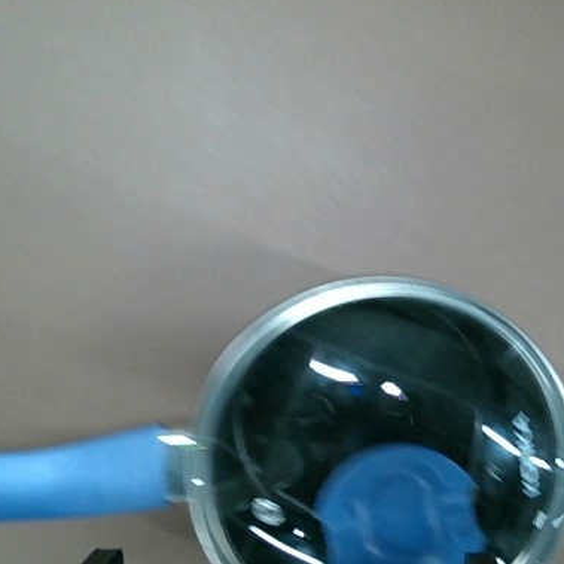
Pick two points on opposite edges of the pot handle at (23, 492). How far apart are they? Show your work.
Real span ~ 2.9 cm
Opposite edges: (19, 451), (27, 520)
Span in the image = sqrt((27 - 19)**2 + (520 - 451)**2) = 69 px
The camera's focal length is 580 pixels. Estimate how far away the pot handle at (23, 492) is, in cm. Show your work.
Depth = focal length * real span / span in the image = 580 * 2.9 / 69 = 24.4 cm
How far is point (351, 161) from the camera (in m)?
0.320
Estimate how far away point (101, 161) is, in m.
0.313
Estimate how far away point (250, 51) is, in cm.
30.9
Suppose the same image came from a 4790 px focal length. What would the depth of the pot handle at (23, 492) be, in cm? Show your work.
Depth = focal length * real span / span in the image = 4790 * 2.9 / 69 = 201.3 cm
